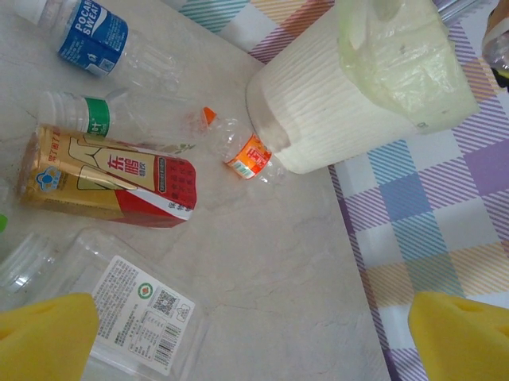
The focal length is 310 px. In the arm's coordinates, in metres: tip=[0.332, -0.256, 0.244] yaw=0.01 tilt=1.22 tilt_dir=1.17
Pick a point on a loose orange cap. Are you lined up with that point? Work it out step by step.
Loose orange cap: at (208, 117)
Where the gripper would land if it went straight down: (18, 360)
Error right in the picture ≈ 0.106 m
Error up in the picture ≈ 0.286 m
Picture right, in the arm's axes = (cos(yaw), sin(yaw)) = (cos(0.01), sin(0.01)) = (1.000, 0.010)
Picture up, in the arm's axes = (-sin(yaw), cos(yaw)) = (-0.010, 1.000)
Move = error right * picture right + error up * picture up = 0.106 * (1.000, 0.010) + 0.286 * (-0.010, 1.000) = (0.103, 0.287) m
New position = tip + move = (0.332, -0.256) + (0.103, 0.287) = (0.435, 0.031) m
Length of the move = sqrt(0.103^2 + 0.287^2) = 0.305 m
Lined up (within 0.02 m)? 0.305 >= 0.02, so no
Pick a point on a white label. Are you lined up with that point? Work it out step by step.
White label: at (136, 305)
Where the gripper would land if it went straight down: (18, 360)
Error right in the picture ≈ 0.052 m
Error up in the picture ≈ 0.037 m
Picture right, in the arm's axes = (cos(yaw), sin(yaw)) = (cos(0.01), sin(0.01)) = (1.000, 0.010)
Picture up, in the arm's axes = (-sin(yaw), cos(yaw)) = (-0.010, 1.000)
Move = error right * picture right + error up * picture up = 0.052 * (1.000, 0.010) + 0.037 * (-0.010, 1.000) = (0.052, 0.038) m
New position = tip + move = (0.332, -0.256) + (0.052, 0.038) = (0.384, -0.218) m
Length of the move = sqrt(0.052^2 + 0.038^2) = 0.064 m
Lined up (within 0.02 m)? 0.064 >= 0.02, so no
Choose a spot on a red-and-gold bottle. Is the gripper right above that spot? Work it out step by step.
Red-and-gold bottle: at (112, 178)
Where the gripper would land if it went straight down: (18, 360)
Error right in the picture ≈ 0.003 m
Error up in the picture ≈ 0.124 m
Picture right, in the arm's axes = (cos(yaw), sin(yaw)) = (cos(0.01), sin(0.01)) = (1.000, 0.010)
Picture up, in the arm's axes = (-sin(yaw), cos(yaw)) = (-0.010, 1.000)
Move = error right * picture right + error up * picture up = 0.003 * (1.000, 0.010) + 0.124 * (-0.010, 1.000) = (0.002, 0.124) m
New position = tip + move = (0.332, -0.256) + (0.002, 0.124) = (0.334, -0.132) m
Length of the move = sqrt(0.002^2 + 0.124^2) = 0.124 m
Lined up (within 0.02 m)? 0.124 >= 0.02, so no
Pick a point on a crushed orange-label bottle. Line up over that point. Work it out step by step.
Crushed orange-label bottle: at (250, 155)
Where the gripper would land if it went straight down: (18, 360)
Error right in the picture ≈ 0.175 m
Error up in the picture ≈ 0.256 m
Picture right, in the arm's axes = (cos(yaw), sin(yaw)) = (cos(0.01), sin(0.01)) = (1.000, 0.010)
Picture up, in the arm's axes = (-sin(yaw), cos(yaw)) = (-0.010, 1.000)
Move = error right * picture right + error up * picture up = 0.175 * (1.000, 0.010) + 0.256 * (-0.010, 1.000) = (0.172, 0.258) m
New position = tip + move = (0.332, -0.256) + (0.172, 0.258) = (0.504, 0.002) m
Length of the move = sqrt(0.172^2 + 0.258^2) = 0.310 m
Already lined up (within 0.02 m)? 0.310 >= 0.02, so no
